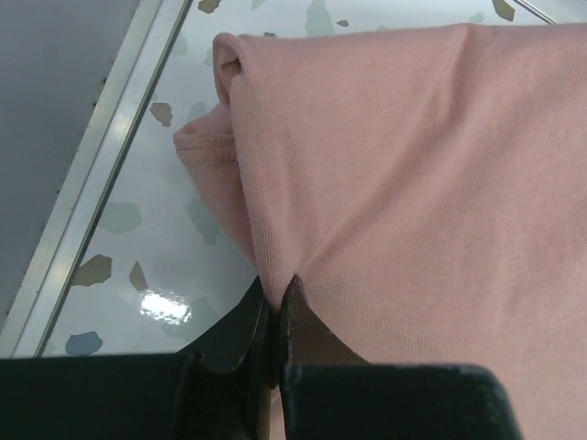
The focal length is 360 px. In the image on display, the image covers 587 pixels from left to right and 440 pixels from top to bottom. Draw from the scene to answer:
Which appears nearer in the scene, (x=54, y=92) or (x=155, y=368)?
(x=155, y=368)

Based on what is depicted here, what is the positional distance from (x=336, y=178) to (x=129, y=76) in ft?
0.322

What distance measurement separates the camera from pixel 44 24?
4.62 inches

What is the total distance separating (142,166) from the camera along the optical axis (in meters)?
0.157

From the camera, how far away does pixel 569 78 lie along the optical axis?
0.579 ft

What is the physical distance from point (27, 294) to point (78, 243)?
3.1 cm

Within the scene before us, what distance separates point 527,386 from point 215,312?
0.169m

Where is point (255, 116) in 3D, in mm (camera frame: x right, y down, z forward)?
(-14, -33, 110)

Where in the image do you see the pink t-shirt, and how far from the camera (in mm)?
(413,182), 166 mm

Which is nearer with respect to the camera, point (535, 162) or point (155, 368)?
point (155, 368)

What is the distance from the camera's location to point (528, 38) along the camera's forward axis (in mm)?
169

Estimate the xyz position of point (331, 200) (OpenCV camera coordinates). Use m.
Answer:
(0.013, -0.009, 0.146)

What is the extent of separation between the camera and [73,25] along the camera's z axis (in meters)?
0.127

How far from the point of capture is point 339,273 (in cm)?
15.9

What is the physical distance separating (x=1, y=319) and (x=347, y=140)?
6.49 inches

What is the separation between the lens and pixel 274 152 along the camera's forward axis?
11.8 centimetres

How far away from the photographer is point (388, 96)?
0.148 meters

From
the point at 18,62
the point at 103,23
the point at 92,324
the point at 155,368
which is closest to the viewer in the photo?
the point at 155,368
